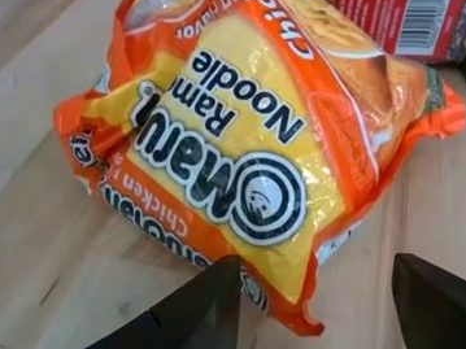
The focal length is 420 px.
<question>In which direction and by how much should the end effector translate sideways to align with the orange ramen noodle packet in millimetres? Return JSON. Positive means right.</question>
<answer>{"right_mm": -19}</answer>
<question>In which direction and by how much should the end effector translate sideways to align with the red box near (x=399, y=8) in millimetres? Return JSON. Positive means right.</question>
<answer>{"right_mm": 38}</answer>
<question>How much more must the gripper move forward for its fingers to be level with the orange ramen noodle packet in millimetres? Return JSON.</question>
<answer>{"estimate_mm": 14}</answer>
<question>in gripper frame, up/down to the orange ramen noodle packet in millimetres? Return JSON. Count up as positive.</question>
<answer>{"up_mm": 32}</answer>
